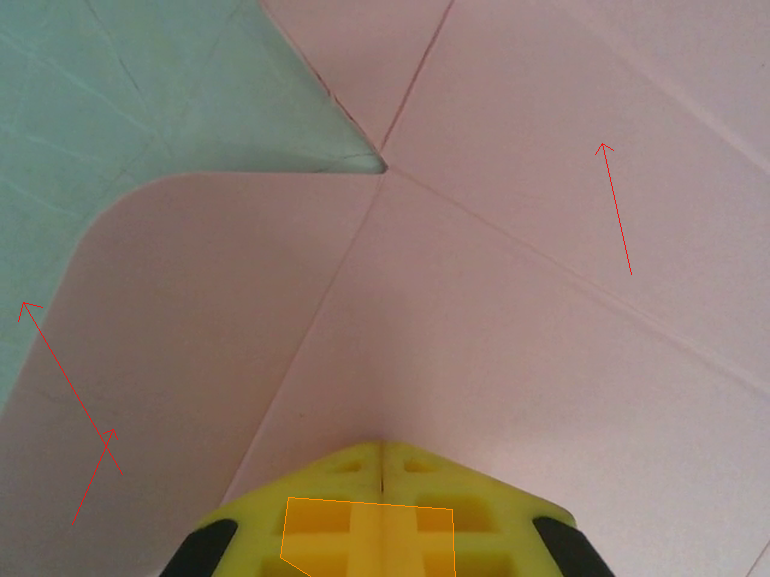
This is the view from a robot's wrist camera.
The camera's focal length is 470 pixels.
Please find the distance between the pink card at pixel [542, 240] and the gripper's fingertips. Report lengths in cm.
About 5.5 centimetres
